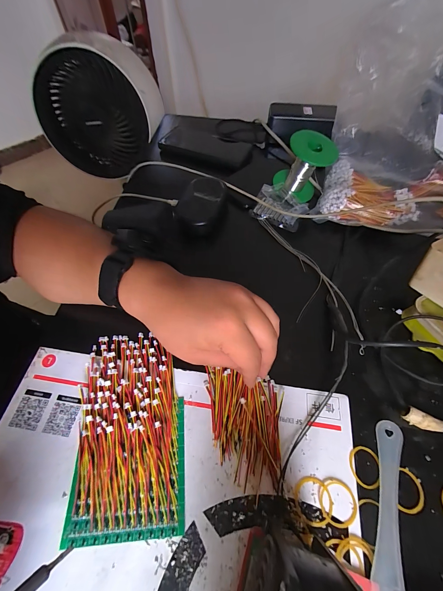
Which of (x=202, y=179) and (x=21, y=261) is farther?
(x=202, y=179)

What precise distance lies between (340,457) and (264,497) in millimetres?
75

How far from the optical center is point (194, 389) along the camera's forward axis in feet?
0.82

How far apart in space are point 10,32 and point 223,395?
0.62m

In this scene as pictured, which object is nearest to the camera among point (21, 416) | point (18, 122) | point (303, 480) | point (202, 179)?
point (303, 480)

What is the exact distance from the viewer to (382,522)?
0.654 ft

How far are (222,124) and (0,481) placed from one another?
55.1 cm

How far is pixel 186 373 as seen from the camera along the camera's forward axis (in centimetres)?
25.8

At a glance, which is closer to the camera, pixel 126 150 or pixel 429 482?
pixel 429 482

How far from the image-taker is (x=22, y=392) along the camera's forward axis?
0.25m

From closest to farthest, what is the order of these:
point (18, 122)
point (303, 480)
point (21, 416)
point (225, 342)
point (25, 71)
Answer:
point (225, 342), point (303, 480), point (21, 416), point (25, 71), point (18, 122)

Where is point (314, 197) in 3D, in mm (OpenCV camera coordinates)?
(150, -158, 402)

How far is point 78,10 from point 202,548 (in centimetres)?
137.2

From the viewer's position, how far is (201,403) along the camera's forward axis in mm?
244

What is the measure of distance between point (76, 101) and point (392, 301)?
0.60 metres

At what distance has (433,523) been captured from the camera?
0.660 feet

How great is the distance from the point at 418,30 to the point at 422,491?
520 millimetres

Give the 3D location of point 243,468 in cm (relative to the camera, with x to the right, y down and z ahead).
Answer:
(2.0, 15.1, 21.7)

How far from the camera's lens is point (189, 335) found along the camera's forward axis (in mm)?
194

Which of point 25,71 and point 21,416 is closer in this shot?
point 21,416

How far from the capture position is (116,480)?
210mm

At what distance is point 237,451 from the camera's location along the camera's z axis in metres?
0.22

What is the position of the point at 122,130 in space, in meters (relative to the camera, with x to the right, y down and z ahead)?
(-0.189, -0.314, 0.473)
